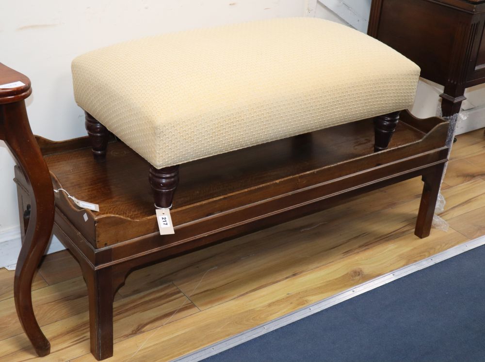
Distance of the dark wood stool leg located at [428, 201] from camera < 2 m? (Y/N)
N
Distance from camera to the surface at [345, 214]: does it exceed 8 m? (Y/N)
N
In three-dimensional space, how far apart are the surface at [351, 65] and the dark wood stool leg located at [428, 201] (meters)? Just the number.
0.63
